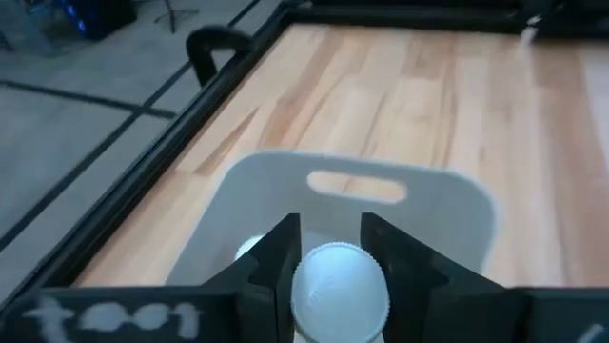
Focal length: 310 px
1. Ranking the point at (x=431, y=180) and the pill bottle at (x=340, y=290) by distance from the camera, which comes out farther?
point at (x=431, y=180)
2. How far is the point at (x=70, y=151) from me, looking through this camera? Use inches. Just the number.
64.7
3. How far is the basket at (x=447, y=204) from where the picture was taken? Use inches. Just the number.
6.6
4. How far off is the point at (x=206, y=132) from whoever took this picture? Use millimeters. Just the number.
339
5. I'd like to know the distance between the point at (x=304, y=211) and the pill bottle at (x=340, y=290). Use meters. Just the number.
0.144
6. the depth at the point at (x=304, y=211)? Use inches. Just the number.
8.6
